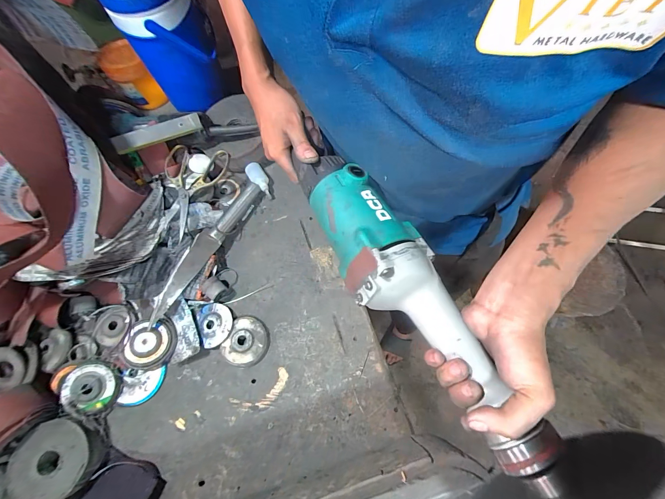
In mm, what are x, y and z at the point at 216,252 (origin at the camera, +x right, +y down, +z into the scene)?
(-218, 6, 547)

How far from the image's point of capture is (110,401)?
1.528 ft

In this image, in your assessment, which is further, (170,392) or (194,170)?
(194,170)

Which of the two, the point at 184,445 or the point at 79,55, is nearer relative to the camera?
the point at 184,445

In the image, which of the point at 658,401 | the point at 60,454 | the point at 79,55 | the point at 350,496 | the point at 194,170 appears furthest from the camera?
the point at 79,55

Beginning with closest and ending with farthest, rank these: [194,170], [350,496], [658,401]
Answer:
[350,496] → [194,170] → [658,401]

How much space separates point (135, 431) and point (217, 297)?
0.238 meters

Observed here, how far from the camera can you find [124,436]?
1.504 feet

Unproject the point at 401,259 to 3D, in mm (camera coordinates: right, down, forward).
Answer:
(68, 10, 288)

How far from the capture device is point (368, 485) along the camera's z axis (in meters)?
0.320

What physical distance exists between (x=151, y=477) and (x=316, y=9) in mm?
600

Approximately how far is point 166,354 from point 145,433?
0.120m

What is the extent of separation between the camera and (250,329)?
0.504 metres

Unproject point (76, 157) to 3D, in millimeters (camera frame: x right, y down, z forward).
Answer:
(-368, -133, 420)

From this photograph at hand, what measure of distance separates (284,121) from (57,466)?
1.879 feet

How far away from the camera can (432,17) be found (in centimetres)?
14.8

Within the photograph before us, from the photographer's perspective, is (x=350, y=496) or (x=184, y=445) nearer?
(x=350, y=496)

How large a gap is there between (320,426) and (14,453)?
427mm

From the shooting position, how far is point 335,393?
477 millimetres

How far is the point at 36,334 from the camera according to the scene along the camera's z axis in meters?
0.474

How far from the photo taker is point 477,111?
19.5cm

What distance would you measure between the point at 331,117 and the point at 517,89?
0.159 metres

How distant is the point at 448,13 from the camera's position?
0.145m
